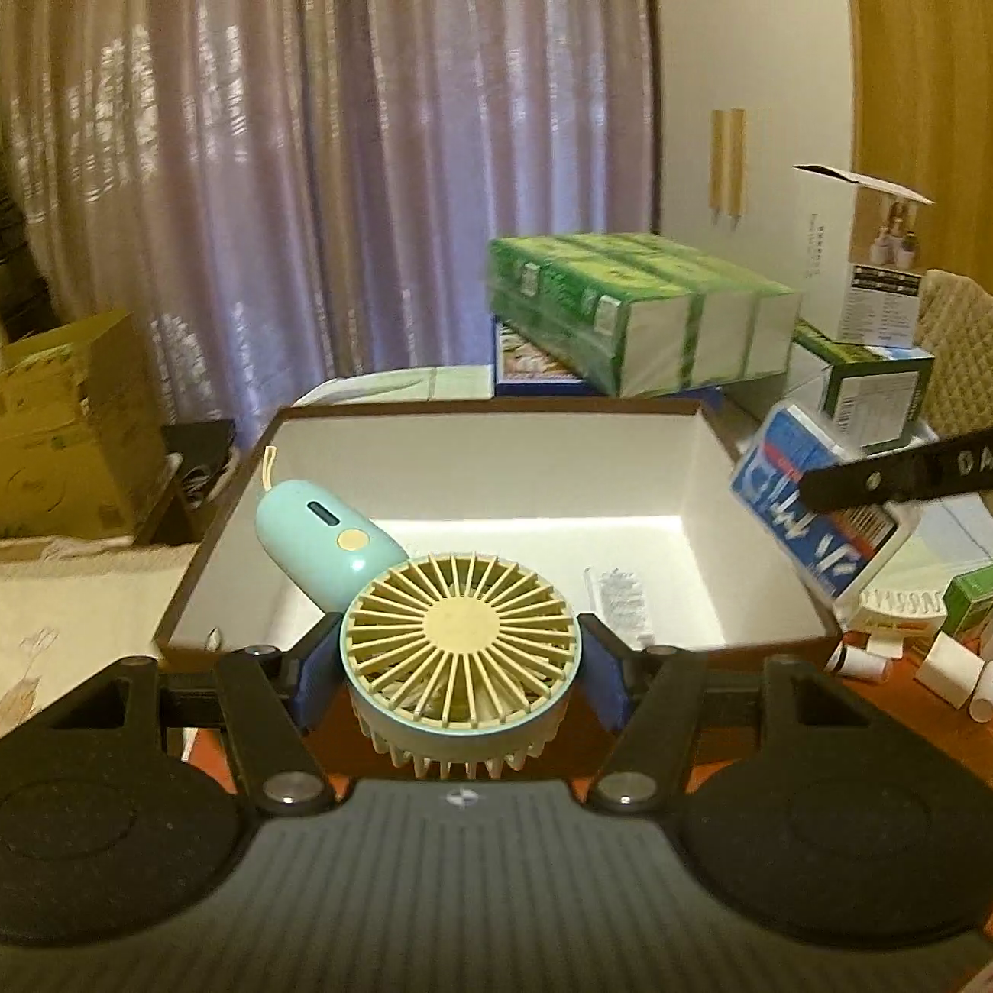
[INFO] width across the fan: 5.2 cm
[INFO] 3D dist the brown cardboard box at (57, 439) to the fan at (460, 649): 107.0 cm
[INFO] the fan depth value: 12.9 cm
